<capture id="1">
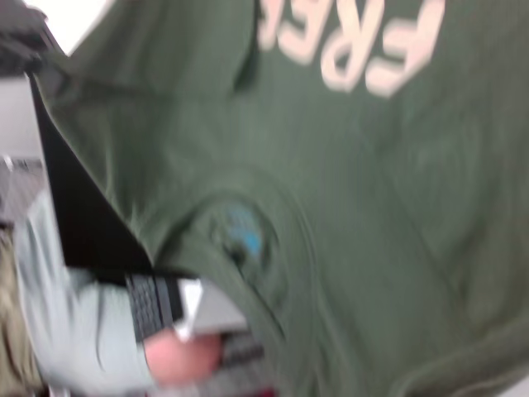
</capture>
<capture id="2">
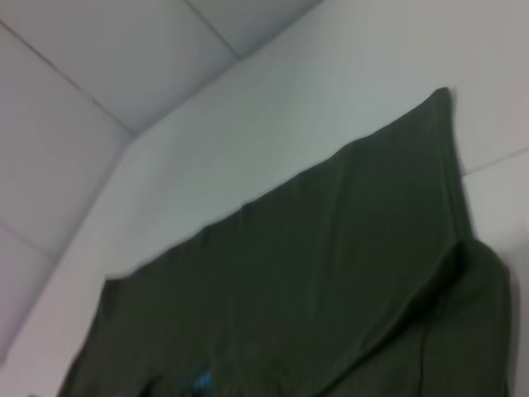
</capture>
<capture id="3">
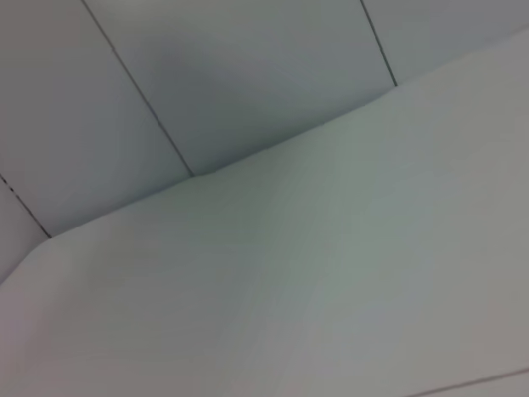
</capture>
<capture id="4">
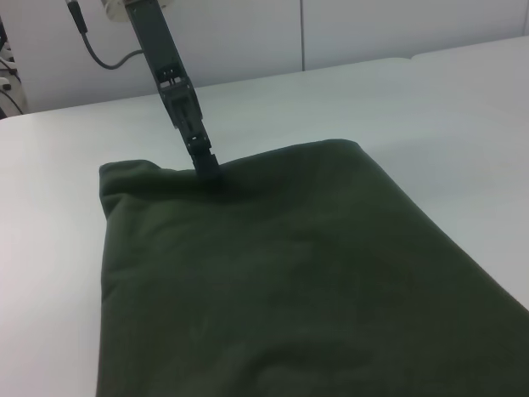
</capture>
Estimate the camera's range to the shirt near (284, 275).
33.9 cm
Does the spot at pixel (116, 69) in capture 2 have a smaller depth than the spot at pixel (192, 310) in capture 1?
no
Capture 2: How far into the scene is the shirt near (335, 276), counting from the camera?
41.0 cm
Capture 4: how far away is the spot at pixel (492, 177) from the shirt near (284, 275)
22.7 cm
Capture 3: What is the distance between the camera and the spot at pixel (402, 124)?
70.0 cm
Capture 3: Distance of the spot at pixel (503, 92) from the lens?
62.8 cm
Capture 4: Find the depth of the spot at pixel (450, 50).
83.5 cm
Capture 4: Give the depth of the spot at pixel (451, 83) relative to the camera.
69.2 cm
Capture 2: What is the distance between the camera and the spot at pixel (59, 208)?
112.2 cm
